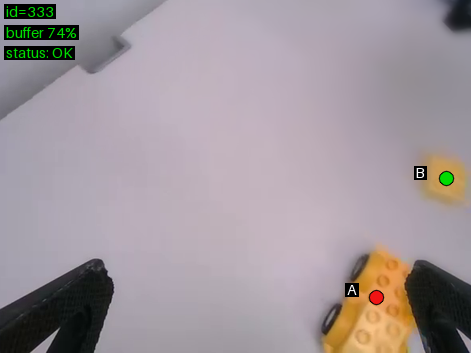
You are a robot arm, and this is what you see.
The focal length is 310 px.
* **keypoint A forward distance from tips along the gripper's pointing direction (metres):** 0.105
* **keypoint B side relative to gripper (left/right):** right
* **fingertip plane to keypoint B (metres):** 0.186
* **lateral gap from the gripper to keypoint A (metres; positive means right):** 0.096
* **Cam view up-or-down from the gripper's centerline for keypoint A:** down
